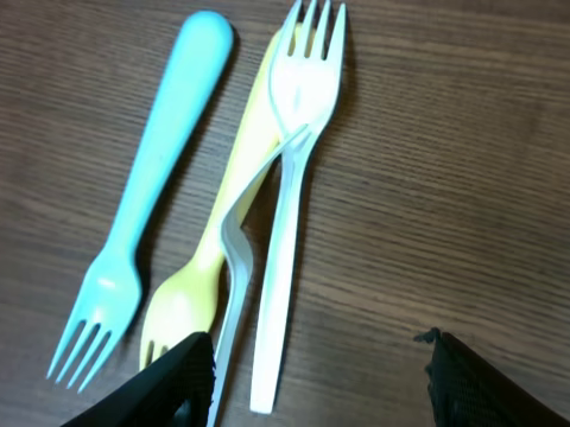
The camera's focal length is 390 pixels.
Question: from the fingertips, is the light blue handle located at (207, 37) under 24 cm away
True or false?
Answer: true

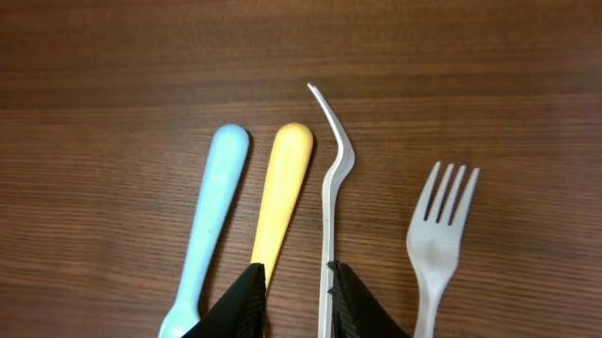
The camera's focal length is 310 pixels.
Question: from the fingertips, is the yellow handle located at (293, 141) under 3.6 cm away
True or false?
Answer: false

